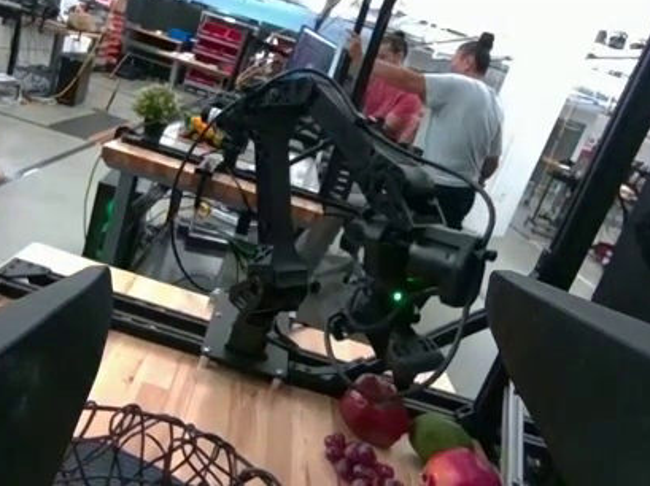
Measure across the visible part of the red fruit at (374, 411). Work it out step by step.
True size ≈ 7.6 cm
Endpoints: (356, 390), (398, 438)
Size in the image = √((398 - 356)² + (438 - 390)²) = 64 px
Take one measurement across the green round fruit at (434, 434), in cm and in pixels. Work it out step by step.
True size ≈ 6.7 cm
Endpoints: (410, 442), (460, 426)
Size in the image = √((460 - 410)² + (442 - 426)²) = 52 px
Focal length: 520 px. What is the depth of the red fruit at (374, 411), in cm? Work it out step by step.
Depth = focal length × true size / size in the image = 520 × 7.6 / 64 = 61.8 cm
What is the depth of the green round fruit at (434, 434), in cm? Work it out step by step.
Depth = focal length × true size / size in the image = 520 × 6.7 / 52 = 67.0 cm
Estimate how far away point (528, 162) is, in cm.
482.6
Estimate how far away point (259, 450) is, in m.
0.590
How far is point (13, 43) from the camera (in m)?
5.244
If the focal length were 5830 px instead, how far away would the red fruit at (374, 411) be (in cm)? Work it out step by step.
Depth = focal length × true size / size in the image = 5830 × 7.6 / 64 = 692.3 cm
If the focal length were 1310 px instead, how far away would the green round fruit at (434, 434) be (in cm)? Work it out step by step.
Depth = focal length × true size / size in the image = 1310 × 6.7 / 52 = 168.8 cm
